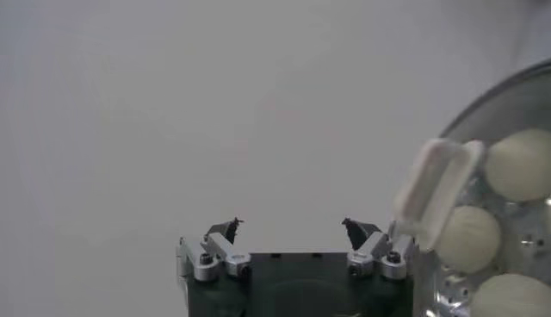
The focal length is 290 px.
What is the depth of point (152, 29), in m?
0.613
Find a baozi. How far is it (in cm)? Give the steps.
Pixel: (468, 237)
Edges: (456, 270), (485, 210)
Size in pixels = sqrt((485 - 456)^2 + (270 - 210)^2) = 67 px
True size: about 7.5 cm
Depth = focal length * true size / size in pixels = 290 * 7.5 / 67 = 32.5 cm
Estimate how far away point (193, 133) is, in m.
0.597
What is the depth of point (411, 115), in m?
0.668
